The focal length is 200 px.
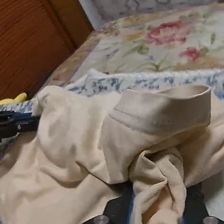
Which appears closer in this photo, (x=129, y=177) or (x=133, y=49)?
(x=129, y=177)

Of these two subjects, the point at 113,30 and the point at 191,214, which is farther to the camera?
the point at 113,30

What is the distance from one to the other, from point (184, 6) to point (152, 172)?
6.524ft

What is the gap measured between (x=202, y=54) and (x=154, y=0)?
139.8 cm

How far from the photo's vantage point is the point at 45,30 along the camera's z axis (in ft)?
3.865

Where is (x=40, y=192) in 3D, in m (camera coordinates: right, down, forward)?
(-0.064, 0.066, 0.155)

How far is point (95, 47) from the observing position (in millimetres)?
1158

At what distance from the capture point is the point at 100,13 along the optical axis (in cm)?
211.6

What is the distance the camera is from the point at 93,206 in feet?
0.412

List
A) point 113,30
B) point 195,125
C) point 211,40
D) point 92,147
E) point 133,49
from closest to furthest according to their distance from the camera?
point 195,125, point 92,147, point 211,40, point 133,49, point 113,30

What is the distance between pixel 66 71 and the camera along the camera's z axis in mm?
1024

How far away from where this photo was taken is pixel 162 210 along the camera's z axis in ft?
0.281

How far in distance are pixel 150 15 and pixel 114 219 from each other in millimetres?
1352

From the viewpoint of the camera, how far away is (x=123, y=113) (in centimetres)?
11.2

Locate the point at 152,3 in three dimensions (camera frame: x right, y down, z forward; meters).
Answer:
(0.353, -1.112, 1.774)

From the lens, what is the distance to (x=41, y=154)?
0.186 meters

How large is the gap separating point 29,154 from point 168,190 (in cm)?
15.6
